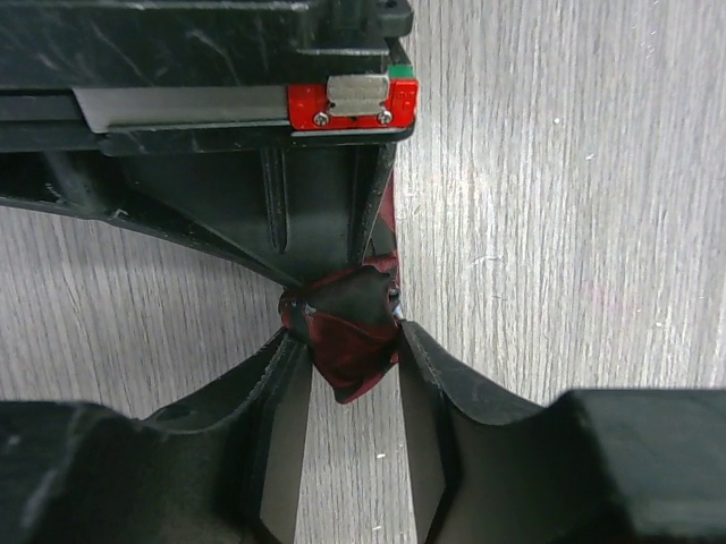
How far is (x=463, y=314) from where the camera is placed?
170 millimetres

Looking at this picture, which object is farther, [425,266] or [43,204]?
[425,266]

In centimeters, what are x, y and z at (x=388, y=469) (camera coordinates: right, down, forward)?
(1.0, 8.0, 18.1)

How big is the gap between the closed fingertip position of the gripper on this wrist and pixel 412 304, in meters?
0.029

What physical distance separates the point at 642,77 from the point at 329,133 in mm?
144

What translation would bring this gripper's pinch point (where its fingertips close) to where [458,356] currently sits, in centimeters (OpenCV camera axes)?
(4.0, 1.4, 2.4)

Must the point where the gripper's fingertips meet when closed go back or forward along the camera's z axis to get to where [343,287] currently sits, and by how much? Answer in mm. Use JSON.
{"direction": "back", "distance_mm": 20}

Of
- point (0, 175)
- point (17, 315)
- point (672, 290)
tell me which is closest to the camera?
point (0, 175)

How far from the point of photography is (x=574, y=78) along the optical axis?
0.155 meters

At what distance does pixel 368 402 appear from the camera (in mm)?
174

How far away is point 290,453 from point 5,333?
0.399 ft

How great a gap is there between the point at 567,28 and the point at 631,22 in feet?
0.076

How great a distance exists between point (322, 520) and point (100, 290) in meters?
0.126

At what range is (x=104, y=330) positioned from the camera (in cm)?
15.8

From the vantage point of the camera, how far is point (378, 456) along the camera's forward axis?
17.9 cm

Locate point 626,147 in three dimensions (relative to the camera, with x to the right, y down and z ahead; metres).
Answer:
(0.097, -0.047, 0.163)

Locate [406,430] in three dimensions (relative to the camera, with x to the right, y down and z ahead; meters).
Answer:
(0.012, 0.043, 0.123)

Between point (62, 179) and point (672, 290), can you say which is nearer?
point (62, 179)

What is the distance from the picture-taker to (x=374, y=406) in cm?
17.4

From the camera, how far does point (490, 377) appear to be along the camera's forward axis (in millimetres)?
176

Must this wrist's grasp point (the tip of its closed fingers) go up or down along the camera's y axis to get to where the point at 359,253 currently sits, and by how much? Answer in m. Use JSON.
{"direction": "up", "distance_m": 0.024}

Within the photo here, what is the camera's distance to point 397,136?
75 mm

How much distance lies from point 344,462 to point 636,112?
17.3 cm

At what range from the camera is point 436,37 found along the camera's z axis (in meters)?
0.149

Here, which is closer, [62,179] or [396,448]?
[62,179]

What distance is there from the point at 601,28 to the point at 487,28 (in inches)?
1.62

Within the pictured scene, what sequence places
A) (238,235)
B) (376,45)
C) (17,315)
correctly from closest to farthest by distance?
(376,45) < (238,235) < (17,315)
